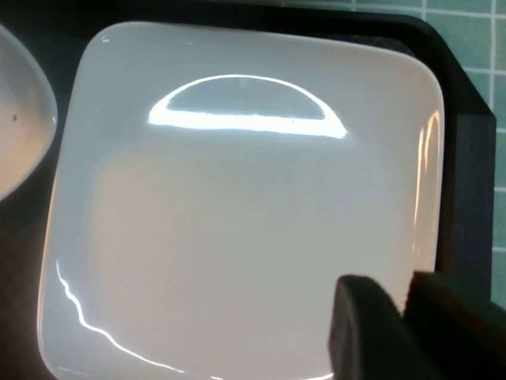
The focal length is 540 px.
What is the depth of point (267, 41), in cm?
35.2
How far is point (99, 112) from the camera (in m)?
0.356
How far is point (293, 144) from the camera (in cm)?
35.6
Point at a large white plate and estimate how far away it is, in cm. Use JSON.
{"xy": [246, 184], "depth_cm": 35.5}
